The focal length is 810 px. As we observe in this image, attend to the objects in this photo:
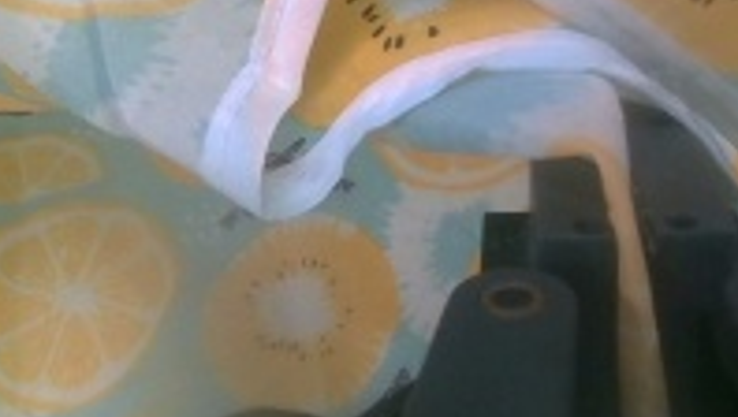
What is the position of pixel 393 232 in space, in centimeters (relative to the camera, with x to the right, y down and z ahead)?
(0.5, 0.5, 16.4)

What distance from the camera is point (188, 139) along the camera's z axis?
6.32 inches

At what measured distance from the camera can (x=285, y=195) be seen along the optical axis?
16.9 cm

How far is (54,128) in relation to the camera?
194mm

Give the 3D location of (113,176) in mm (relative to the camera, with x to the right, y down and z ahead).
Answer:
(-54, -8, 188)

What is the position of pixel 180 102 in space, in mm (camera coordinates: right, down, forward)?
(-34, -20, 158)

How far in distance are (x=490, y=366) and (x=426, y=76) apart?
0.089 meters

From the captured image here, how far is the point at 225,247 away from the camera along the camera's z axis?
6.96 inches

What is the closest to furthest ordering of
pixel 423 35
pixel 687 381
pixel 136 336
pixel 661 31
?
pixel 687 381
pixel 661 31
pixel 423 35
pixel 136 336

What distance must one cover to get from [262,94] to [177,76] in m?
0.019

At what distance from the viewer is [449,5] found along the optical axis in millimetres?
141

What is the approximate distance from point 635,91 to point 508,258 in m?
0.051

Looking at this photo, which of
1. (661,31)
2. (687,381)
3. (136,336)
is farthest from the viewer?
(136,336)

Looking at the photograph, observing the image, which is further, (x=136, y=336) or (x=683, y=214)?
(x=136, y=336)

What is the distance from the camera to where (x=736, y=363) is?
6.6cm

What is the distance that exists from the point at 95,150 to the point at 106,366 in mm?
48

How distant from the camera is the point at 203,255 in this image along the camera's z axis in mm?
178

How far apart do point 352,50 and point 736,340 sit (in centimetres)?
10.1

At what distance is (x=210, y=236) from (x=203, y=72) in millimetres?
39

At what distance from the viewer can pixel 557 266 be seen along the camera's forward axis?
0.271 feet

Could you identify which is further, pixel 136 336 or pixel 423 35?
pixel 136 336

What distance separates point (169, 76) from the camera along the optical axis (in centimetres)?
15.8

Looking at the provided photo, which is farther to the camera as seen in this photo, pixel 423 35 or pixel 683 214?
pixel 423 35
